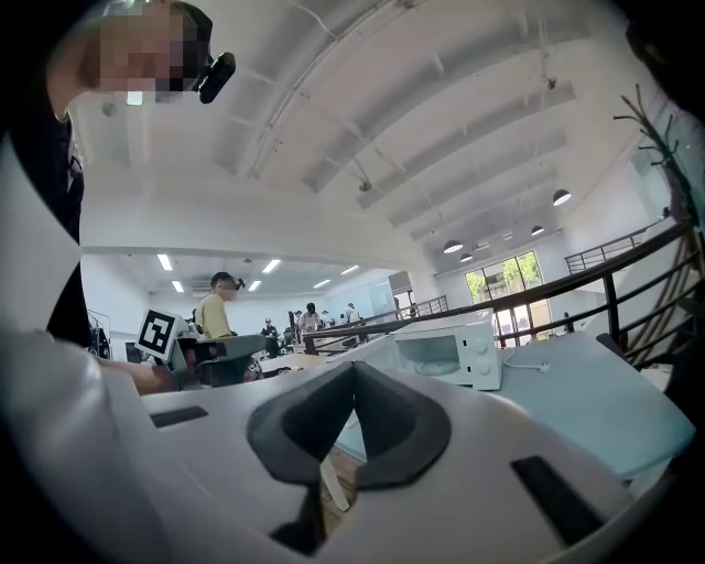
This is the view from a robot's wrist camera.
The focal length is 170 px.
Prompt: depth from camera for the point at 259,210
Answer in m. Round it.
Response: 2.2 m

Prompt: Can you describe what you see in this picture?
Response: A wide fisheye view past dark gripper fingers shows a large white hall with a light blue table, a white microwave, a curved dark railing, and several people, some wearing head-mounted gear.

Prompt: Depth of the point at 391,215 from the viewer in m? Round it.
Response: 4.3 m

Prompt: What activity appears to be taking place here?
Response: People seem to be recording hand-held gripper demonstrations, here at a table with a microwave, though the exact step isn't clear.

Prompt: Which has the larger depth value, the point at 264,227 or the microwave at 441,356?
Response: The point at 264,227

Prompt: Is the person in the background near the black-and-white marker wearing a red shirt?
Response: No, that person's shirt is yellow.

